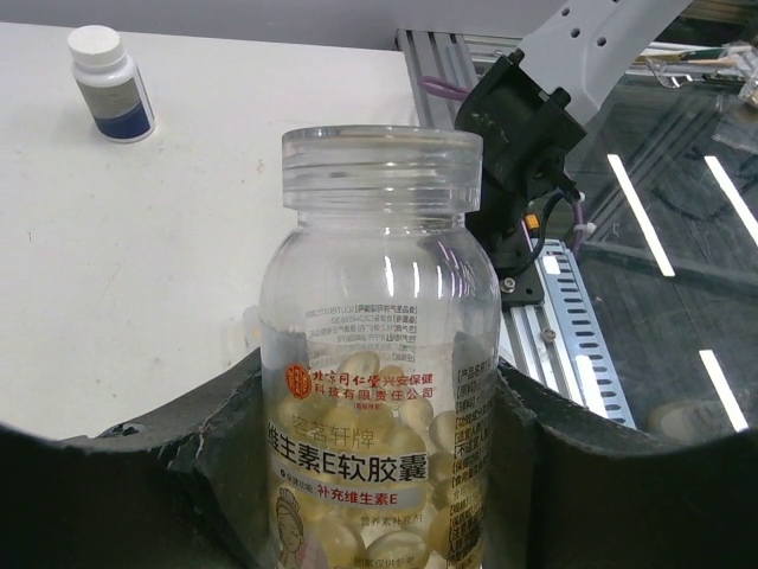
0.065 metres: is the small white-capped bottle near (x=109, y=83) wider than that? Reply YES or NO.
NO
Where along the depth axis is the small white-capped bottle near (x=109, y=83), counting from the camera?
I'd estimate 38.3 centimetres.
